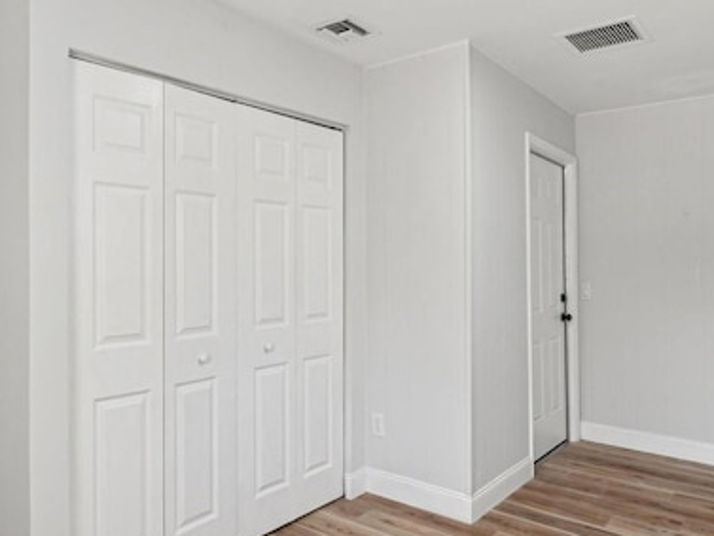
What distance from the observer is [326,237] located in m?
3.33

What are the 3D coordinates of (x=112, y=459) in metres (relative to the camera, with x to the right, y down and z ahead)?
(-0.94, 0.74, 2.28)

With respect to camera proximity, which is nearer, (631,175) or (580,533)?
(580,533)

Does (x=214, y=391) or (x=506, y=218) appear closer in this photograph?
(x=214, y=391)

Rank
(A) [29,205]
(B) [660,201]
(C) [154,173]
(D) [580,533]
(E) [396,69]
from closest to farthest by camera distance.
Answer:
(A) [29,205] < (C) [154,173] < (D) [580,533] < (E) [396,69] < (B) [660,201]

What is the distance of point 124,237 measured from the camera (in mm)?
2358

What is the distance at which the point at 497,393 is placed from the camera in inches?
133

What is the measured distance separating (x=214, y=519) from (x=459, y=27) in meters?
2.61

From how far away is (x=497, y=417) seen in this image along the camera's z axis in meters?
3.39

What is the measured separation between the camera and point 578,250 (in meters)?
4.65

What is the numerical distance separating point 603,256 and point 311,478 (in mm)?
2790

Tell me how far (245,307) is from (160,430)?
69 cm

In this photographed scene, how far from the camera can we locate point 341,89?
11.3ft

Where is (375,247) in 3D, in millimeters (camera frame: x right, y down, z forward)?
(112, -111, 3533)

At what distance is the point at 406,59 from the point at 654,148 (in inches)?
81.7

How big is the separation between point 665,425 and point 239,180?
11.2 ft

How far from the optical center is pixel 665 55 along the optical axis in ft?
11.1

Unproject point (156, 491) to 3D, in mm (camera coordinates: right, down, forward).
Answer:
(-821, 918, 2416)

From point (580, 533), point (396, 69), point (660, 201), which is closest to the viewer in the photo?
point (580, 533)

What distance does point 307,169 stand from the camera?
3230mm

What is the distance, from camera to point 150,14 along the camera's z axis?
2481 millimetres

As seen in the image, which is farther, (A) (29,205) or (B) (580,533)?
(B) (580,533)

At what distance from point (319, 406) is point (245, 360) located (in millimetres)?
618
